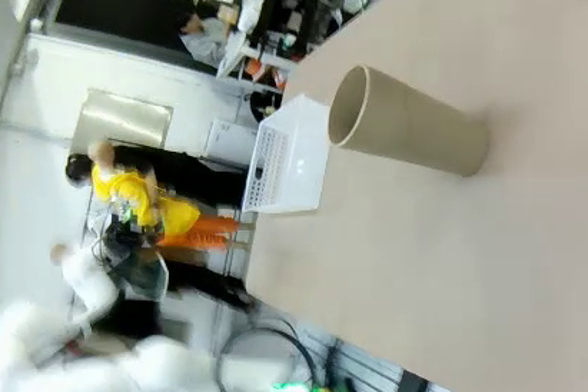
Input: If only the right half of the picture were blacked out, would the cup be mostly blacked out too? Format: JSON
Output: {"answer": "yes"}
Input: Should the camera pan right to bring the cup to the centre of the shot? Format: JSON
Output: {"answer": "yes"}
